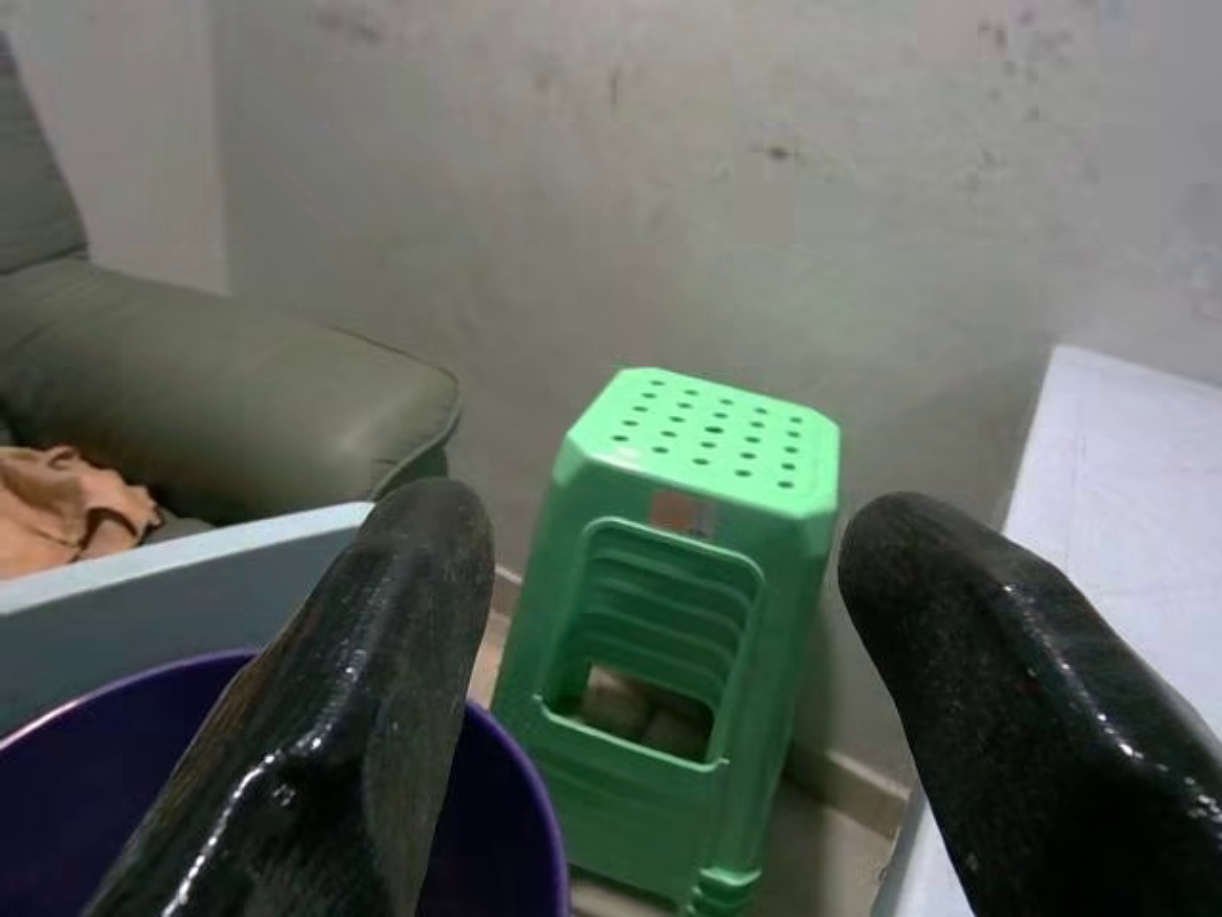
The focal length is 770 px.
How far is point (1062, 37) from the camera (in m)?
0.740
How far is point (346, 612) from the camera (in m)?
0.067
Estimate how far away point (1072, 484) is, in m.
0.432
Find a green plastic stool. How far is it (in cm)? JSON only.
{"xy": [695, 476], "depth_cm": 70.2}
